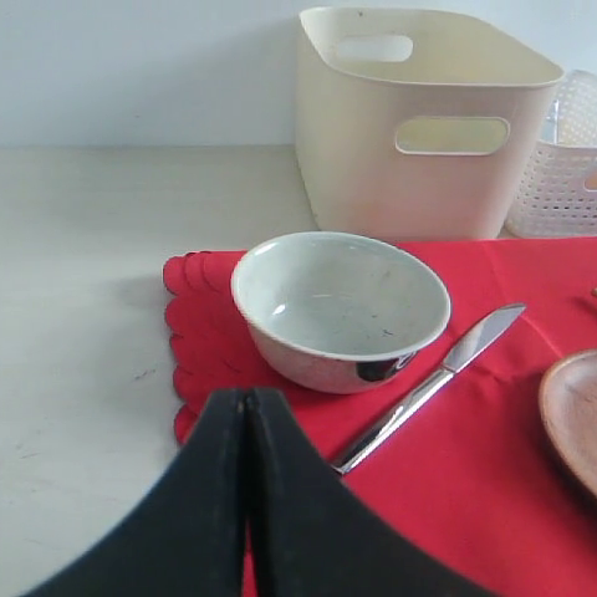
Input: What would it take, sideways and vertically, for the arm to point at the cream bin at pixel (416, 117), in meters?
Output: Right by 0.11 m, up by 0.02 m
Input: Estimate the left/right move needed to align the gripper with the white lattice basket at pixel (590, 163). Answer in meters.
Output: Right by 0.26 m
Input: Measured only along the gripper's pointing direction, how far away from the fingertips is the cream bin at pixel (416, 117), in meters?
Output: 0.31 m
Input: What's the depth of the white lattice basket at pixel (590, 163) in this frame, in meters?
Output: 0.46 m
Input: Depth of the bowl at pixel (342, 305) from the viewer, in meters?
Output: 0.40 m
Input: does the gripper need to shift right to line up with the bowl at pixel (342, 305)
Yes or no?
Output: Yes
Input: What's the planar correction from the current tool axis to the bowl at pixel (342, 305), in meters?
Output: Right by 0.07 m, down by 0.09 m
